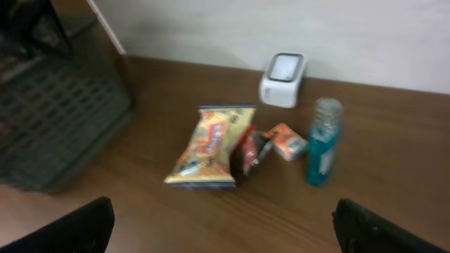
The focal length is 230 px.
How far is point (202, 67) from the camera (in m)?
0.818
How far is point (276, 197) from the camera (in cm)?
42.5
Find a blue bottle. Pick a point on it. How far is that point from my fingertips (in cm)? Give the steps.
Where the fingertips would meet: at (222, 209), depth ≈ 9.5 cm
Blue bottle: at (325, 130), depth ≈ 33.0 cm
Forward = object depth − fingertip depth = 33.0 − 9.5 = 23.5 cm
Right of the fingertips ≈ 15.0 cm
Down from the fingertips ≈ -2.8 cm
Straight-line distance = √(forward² + right² + down²) = √(23.5² + 15.0² + (-2.8)²) = 28.0 cm
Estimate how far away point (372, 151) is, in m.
0.442
